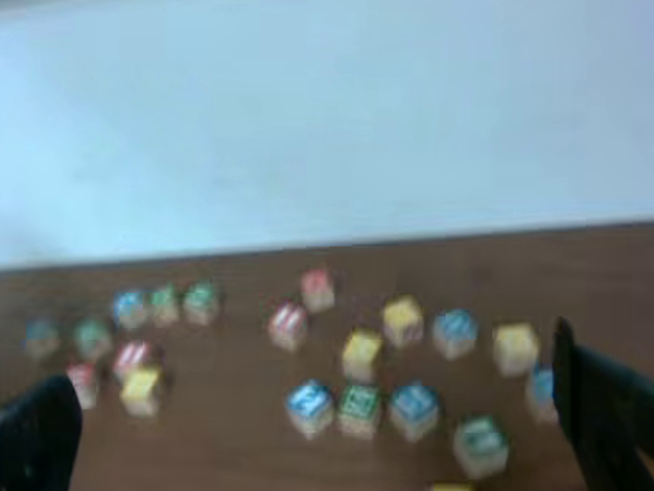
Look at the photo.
- Is the yellow block at [361, 347] on the left or right of the gripper as seen in the photo?
- The yellow block at [361, 347]? right.
- The yellow block at [361, 347]: still ahead of the fingertips after they advance 21 cm in the direction they face?
- Yes.
